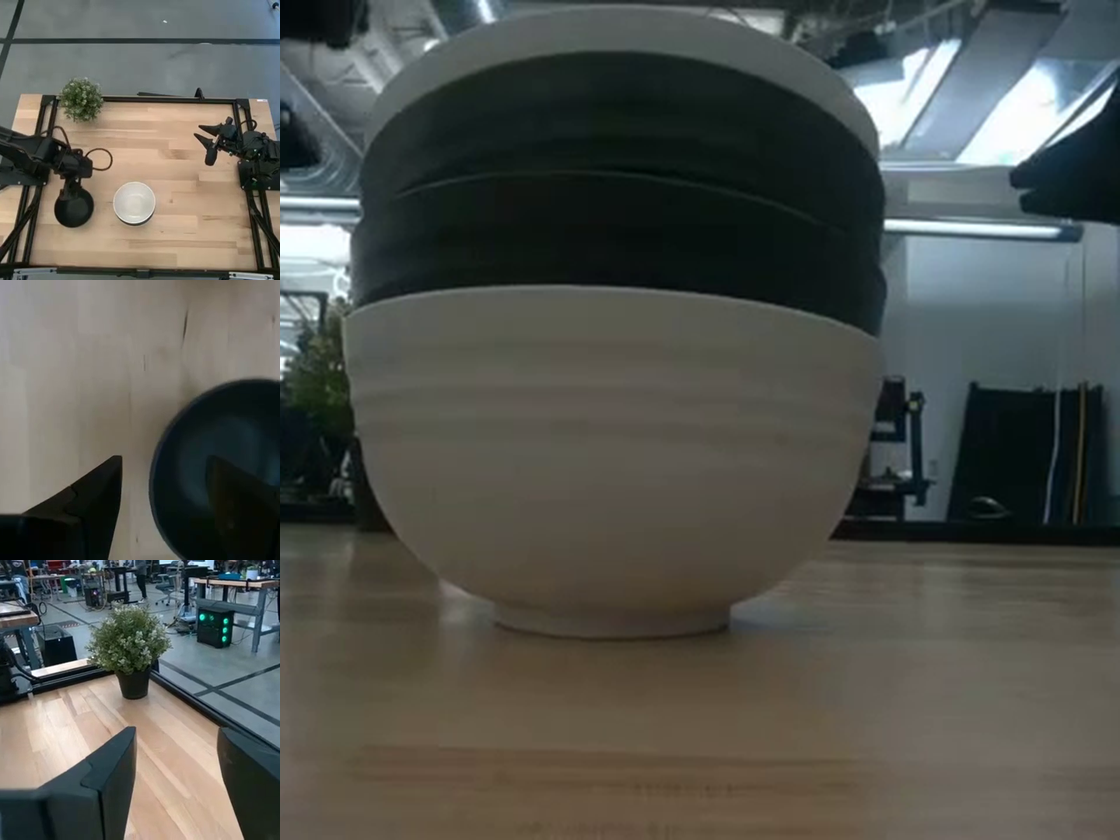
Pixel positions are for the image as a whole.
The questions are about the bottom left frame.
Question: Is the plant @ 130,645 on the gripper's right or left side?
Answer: left

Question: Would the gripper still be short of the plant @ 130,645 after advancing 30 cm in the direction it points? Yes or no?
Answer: yes

